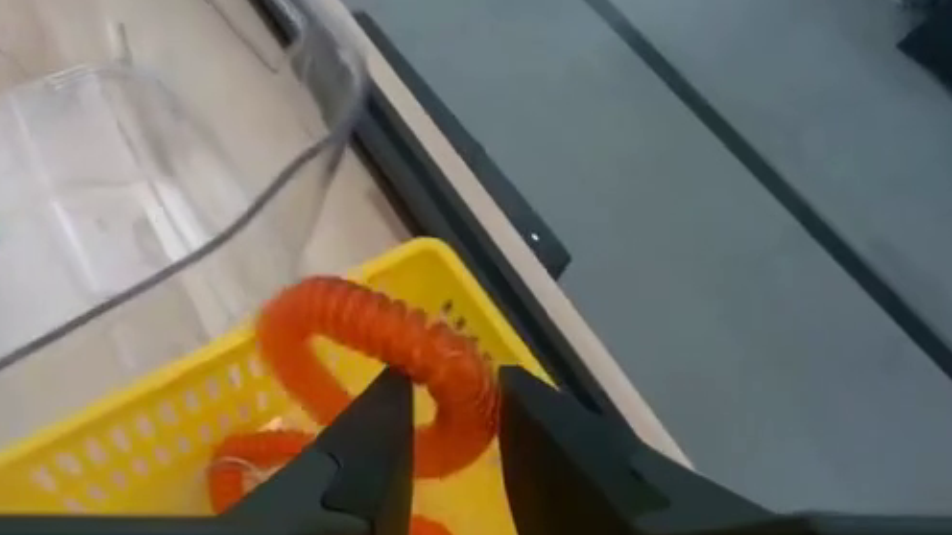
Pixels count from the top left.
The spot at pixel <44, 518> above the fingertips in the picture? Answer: No.
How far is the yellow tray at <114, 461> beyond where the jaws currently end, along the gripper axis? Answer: Something like 49 millimeters.
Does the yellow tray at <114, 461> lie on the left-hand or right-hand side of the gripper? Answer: For the yellow tray at <114, 461>, it's left.
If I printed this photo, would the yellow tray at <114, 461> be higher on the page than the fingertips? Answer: No.
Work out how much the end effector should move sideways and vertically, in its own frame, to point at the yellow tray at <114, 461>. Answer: Go 90 millimeters to the left and 53 millimeters down.
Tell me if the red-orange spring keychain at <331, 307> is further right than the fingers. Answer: No.
